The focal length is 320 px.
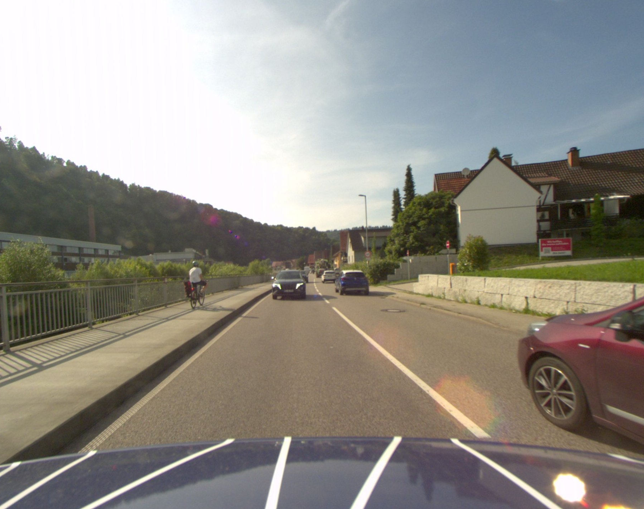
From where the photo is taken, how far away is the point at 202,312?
38.4 feet

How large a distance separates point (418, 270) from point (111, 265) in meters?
49.2

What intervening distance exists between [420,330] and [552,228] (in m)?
28.3

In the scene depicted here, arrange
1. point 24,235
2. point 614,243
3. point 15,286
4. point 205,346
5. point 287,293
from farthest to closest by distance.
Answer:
point 24,235 → point 15,286 → point 614,243 → point 287,293 → point 205,346

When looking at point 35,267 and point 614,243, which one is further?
point 35,267

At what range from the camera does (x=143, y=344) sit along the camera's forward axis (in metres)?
6.44

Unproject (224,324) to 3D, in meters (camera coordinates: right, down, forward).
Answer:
(-3.02, 2.14, 9.53)

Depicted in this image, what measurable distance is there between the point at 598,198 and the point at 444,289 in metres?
19.7

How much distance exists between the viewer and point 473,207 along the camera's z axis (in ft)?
95.8

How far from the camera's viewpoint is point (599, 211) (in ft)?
87.8

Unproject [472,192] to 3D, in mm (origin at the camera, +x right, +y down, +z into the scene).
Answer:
(12418, -5078, 29270)

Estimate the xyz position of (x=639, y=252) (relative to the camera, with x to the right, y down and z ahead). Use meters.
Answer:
(22.34, 0.00, 25.82)

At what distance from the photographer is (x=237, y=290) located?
25.0 metres

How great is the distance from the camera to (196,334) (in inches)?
294

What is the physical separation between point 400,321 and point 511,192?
23357 mm

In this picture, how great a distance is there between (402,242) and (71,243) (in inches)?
3034

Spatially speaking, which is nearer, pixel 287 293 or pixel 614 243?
pixel 287 293

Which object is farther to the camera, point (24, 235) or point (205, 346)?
point (24, 235)

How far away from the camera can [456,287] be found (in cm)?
1424

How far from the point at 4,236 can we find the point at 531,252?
257 ft

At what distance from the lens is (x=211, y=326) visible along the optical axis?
28.0 ft

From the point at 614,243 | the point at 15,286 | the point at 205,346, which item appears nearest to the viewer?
the point at 205,346

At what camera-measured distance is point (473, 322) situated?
10.00 meters
